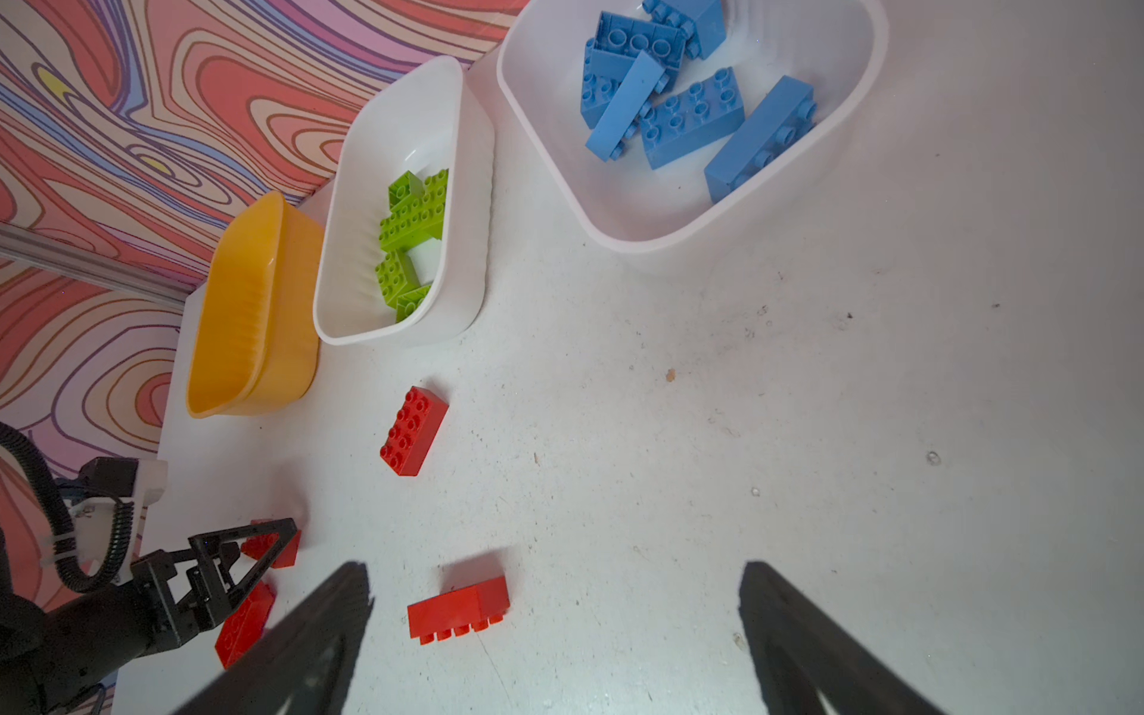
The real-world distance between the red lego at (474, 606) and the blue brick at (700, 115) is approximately 33 cm.
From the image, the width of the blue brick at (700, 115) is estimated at 4 cm.
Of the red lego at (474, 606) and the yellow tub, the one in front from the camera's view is the red lego.
